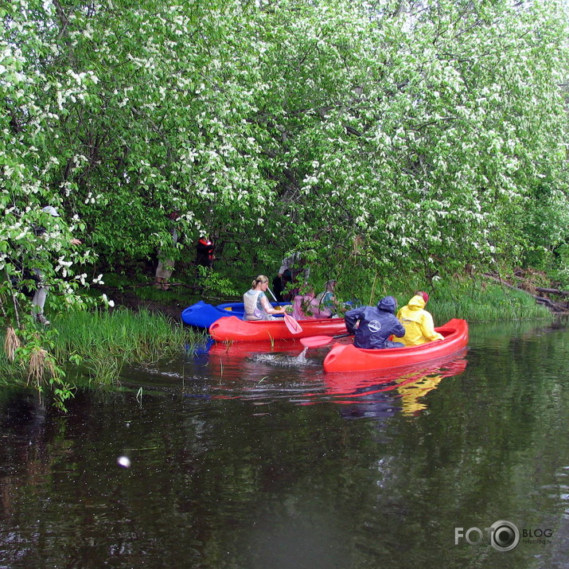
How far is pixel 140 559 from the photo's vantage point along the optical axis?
397cm

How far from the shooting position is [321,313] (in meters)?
13.8

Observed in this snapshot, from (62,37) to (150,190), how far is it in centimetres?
308

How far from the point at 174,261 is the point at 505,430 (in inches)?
432

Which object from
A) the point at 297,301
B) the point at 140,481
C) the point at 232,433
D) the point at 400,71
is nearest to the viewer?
the point at 140,481

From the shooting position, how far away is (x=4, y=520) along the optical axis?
443 cm

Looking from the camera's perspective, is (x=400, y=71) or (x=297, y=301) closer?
(x=400, y=71)

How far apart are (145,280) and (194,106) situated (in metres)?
7.20

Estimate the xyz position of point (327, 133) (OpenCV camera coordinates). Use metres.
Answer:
(0.82, -2.89, 11.60)

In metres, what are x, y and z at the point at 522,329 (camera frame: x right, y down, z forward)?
(6.32, 1.18, 16.14)

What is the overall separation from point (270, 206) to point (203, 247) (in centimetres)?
284

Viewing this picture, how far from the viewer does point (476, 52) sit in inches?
478

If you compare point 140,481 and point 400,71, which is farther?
point 400,71

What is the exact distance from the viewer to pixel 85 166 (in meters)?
9.95

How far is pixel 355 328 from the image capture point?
34.0 feet

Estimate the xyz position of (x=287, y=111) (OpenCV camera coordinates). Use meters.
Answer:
(0.07, -3.71, 12.98)

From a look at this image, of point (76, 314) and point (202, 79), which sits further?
point (76, 314)

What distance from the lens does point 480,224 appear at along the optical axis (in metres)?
11.4

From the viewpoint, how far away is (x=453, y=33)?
1312 cm

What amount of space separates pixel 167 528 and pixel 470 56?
10.8 metres

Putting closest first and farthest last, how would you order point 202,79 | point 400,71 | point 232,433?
point 232,433, point 202,79, point 400,71

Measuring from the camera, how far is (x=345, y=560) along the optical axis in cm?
398

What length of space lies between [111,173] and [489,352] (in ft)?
26.1
